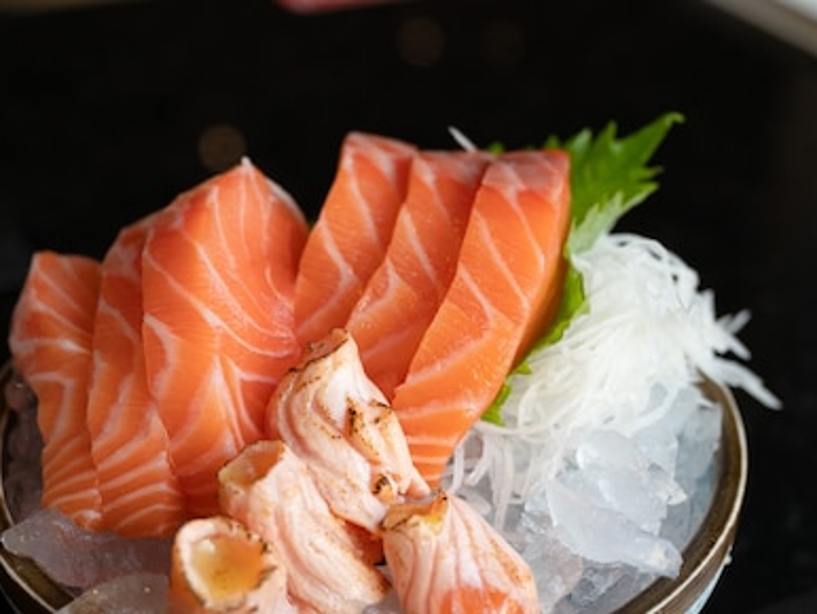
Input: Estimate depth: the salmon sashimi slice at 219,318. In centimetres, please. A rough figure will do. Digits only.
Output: 38
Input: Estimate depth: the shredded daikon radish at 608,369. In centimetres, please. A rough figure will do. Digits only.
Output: 40
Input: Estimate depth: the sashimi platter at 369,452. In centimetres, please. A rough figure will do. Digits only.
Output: 36
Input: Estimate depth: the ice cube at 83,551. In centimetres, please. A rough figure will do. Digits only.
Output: 38
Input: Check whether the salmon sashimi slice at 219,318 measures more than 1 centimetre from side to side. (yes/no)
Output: yes
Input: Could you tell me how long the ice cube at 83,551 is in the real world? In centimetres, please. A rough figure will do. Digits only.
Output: 3
